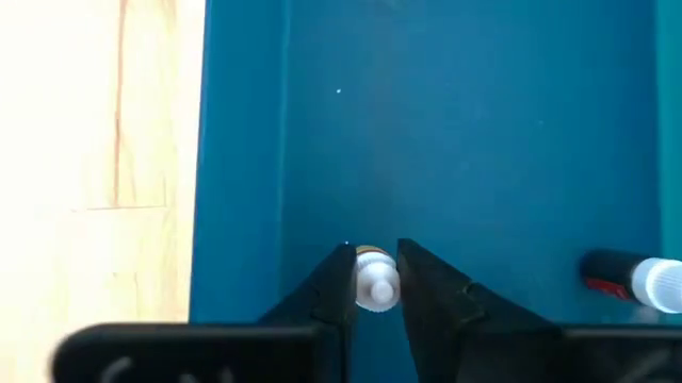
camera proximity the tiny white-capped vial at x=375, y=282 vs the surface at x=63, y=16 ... The tiny white-capped vial at x=375, y=282
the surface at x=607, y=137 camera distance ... 150 millimeters
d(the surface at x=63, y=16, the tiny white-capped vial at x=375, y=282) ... 182 millimeters
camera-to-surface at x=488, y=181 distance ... 149 millimeters
